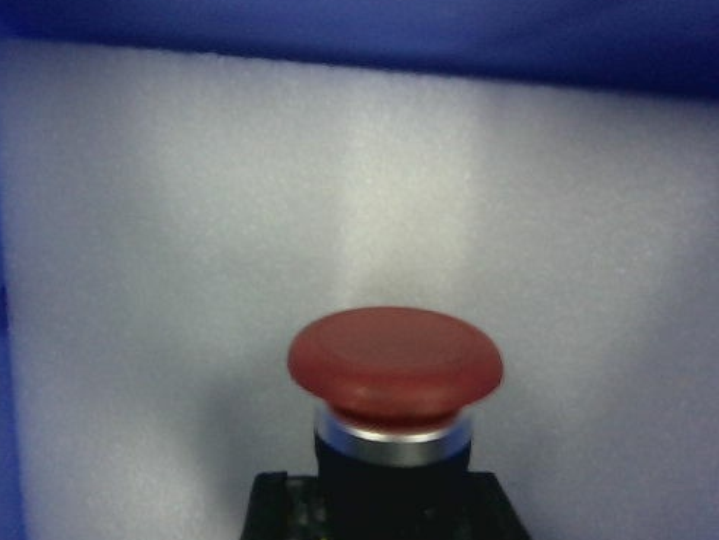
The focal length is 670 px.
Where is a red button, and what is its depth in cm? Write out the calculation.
Location: (395, 368)
Endpoints: (289, 368), (502, 368)
Span in the image = 502 - 289 = 213 px
True span ≈ 3.9 cm
Distance from the camera = focal length * true span / span in the image = 670 * 3.9 / 213 = 12.3 cm
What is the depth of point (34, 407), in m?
0.16
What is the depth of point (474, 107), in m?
0.13
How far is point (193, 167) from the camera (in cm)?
13.9
